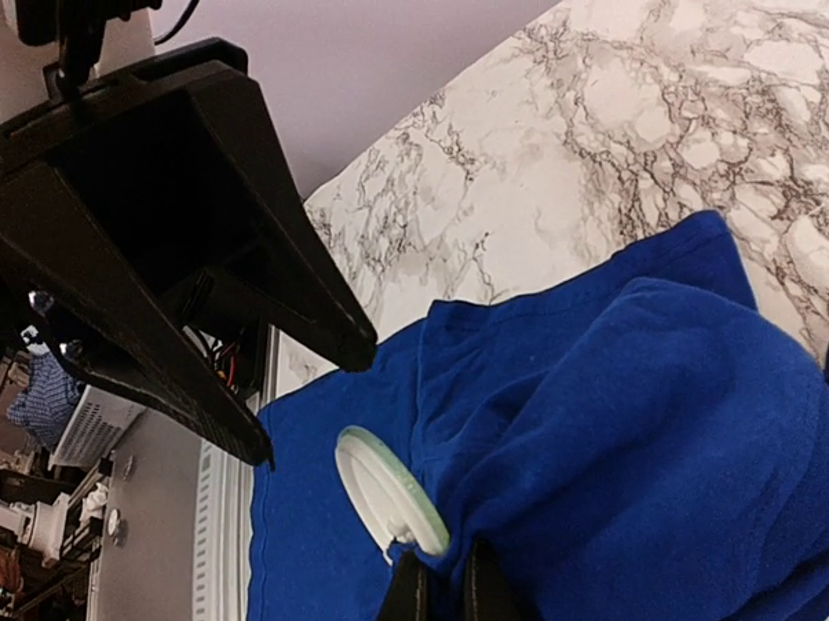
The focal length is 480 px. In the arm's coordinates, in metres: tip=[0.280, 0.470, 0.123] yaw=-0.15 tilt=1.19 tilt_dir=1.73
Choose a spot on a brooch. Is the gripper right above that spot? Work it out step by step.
Brooch: at (390, 489)
Where the gripper would land: (601, 581)
Gap right in the picture ≈ 0.001 m
Gap up in the picture ≈ 0.014 m
Picture right, in the arm's axes = (cos(yaw), sin(yaw)) = (cos(-0.15), sin(-0.15)) = (0.989, -0.149)
Picture up, in the arm's axes = (-sin(yaw), cos(yaw)) = (0.149, 0.989)
Move = gap right × picture right + gap up × picture up = 0.001 × (0.989, -0.149) + 0.014 × (0.149, 0.989) = (0.003, 0.014) m
New position = tip + move = (0.280, 0.470) + (0.003, 0.014) = (0.283, 0.484) m
Distance to move = √(0.003² + 0.014²) = 0.014 m
Lined up (within 0.02 m)? 0.014 < 0.02, so yes
